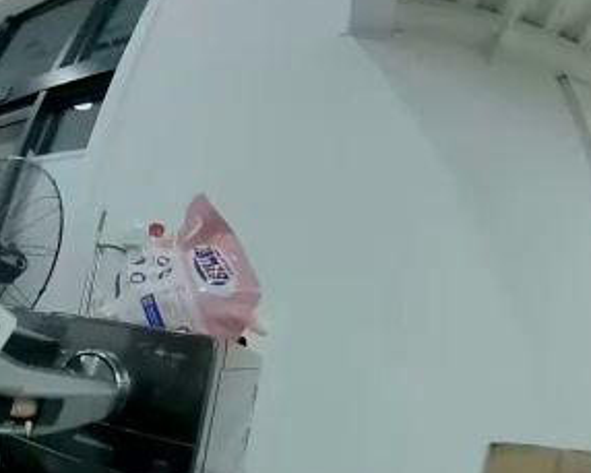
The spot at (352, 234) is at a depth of 1111 mm.
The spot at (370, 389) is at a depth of 921 mm.
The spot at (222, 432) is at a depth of 287 mm.
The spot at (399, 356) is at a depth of 963 mm.
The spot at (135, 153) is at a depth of 1252 mm.
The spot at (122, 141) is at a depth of 1285 mm.
